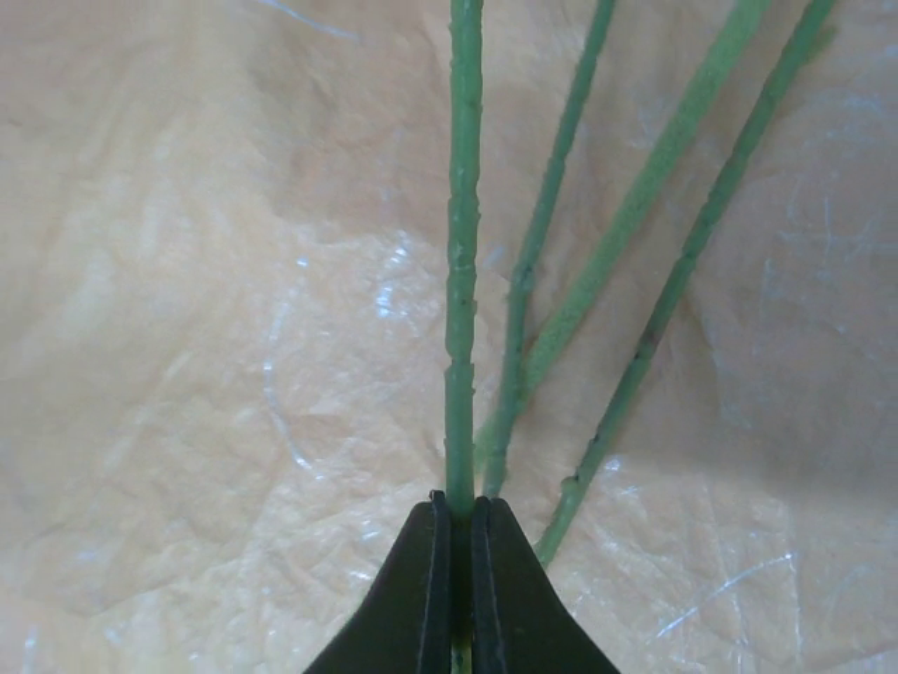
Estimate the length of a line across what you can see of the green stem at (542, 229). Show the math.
Real size ≈ 12.5 cm
Endpoints: (484, 483), (589, 29)
Size in pixels = √((589 - 484)² + (483 - 29)²) = 466 px
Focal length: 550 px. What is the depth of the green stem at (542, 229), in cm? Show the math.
Depth = focal length × real size / size in pixels = 550 × 12.5 / 466 = 14.8 cm
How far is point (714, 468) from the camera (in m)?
0.133
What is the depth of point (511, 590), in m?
0.062
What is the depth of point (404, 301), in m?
0.154
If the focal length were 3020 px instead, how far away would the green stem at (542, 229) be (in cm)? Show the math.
Depth = focal length × real size / size in pixels = 3020 × 12.5 / 466 = 81.0 cm
